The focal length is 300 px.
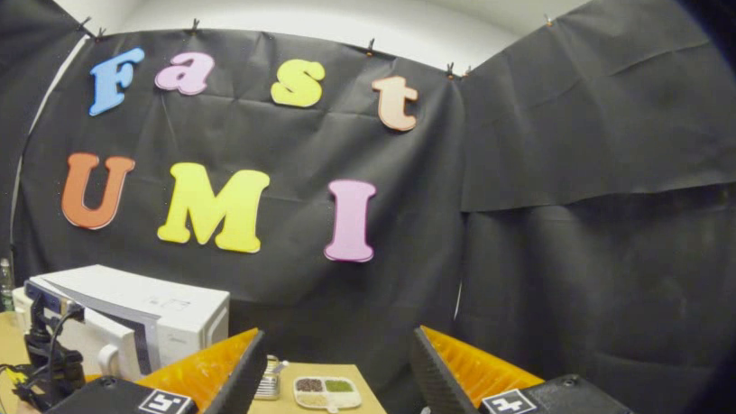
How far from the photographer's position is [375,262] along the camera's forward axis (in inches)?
37.31

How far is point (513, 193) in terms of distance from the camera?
0.834 metres

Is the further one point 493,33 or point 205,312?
point 493,33

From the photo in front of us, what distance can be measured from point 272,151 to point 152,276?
0.635 meters

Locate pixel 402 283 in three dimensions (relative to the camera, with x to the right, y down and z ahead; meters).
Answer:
(0.124, 0.296, 0.957)

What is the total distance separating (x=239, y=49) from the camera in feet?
3.068

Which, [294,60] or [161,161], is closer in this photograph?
[161,161]

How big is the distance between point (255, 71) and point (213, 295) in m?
0.913

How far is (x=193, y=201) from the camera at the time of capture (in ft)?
2.669

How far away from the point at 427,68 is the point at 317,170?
754 millimetres

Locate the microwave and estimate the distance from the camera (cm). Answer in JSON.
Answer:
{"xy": [155, 317], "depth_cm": 37.0}

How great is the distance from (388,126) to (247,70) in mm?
598

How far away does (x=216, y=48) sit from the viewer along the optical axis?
35.49 inches

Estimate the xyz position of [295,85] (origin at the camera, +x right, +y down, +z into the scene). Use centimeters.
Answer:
(-25.9, -52.6, 98.0)

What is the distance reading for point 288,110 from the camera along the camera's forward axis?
3.138 feet

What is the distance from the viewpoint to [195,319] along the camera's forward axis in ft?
1.344

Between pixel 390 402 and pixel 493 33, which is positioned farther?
pixel 493 33

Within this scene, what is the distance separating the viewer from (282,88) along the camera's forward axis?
37.95 inches
